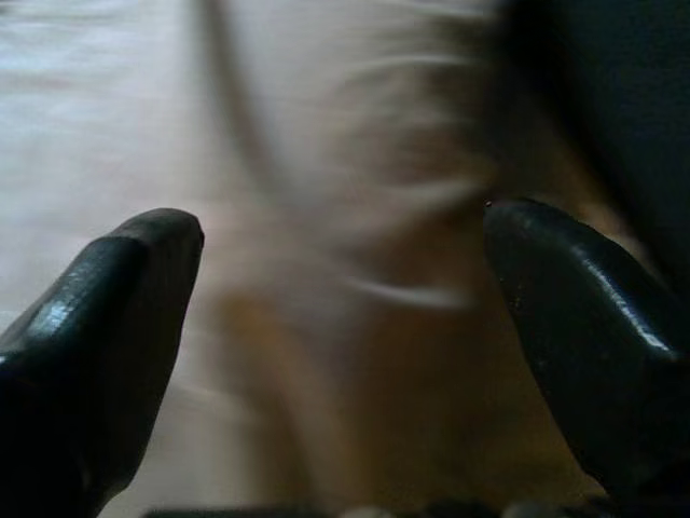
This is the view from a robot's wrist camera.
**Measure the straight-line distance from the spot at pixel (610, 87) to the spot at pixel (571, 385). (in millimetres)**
268

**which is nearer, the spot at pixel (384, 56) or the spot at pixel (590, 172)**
spot at pixel (384, 56)

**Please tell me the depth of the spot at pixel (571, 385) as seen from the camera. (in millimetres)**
72

